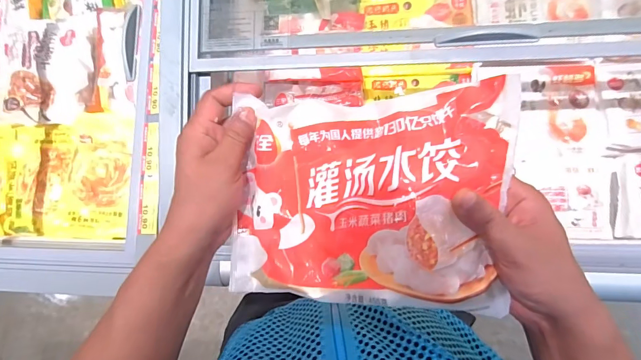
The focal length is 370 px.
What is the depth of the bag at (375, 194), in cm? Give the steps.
Edge pixels: (232, 111), (520, 111)
Actual size: about 24.3 cm
Apparent size = 520 - 232 = 288 px
Depth = focal length * actual size / apparent size = 370 * 24.3 / 288 = 31.2 cm
